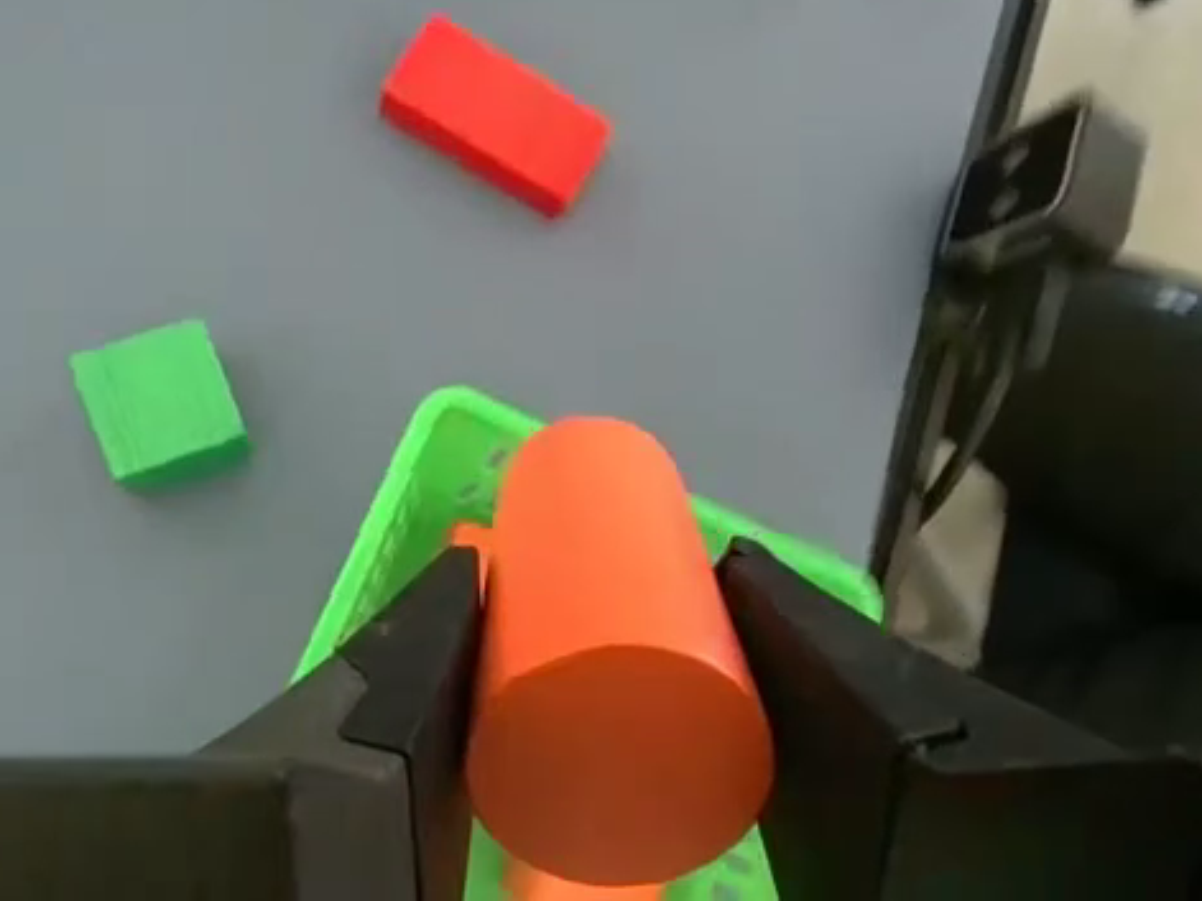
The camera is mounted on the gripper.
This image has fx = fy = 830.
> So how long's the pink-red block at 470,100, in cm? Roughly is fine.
7 cm
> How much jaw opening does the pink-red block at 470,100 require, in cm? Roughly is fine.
4 cm
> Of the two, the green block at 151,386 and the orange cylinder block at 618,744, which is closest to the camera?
The orange cylinder block
